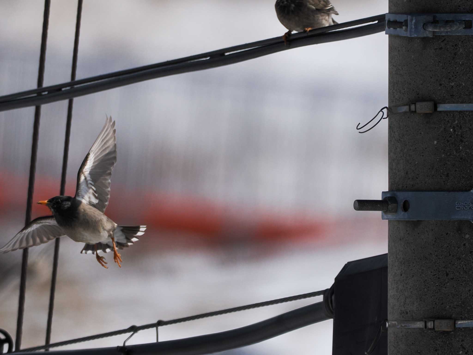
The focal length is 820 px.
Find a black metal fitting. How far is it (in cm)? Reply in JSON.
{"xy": [377, 205], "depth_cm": 132.2}
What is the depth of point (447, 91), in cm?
130.8
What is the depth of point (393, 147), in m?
1.350
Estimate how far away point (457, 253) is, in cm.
129.2
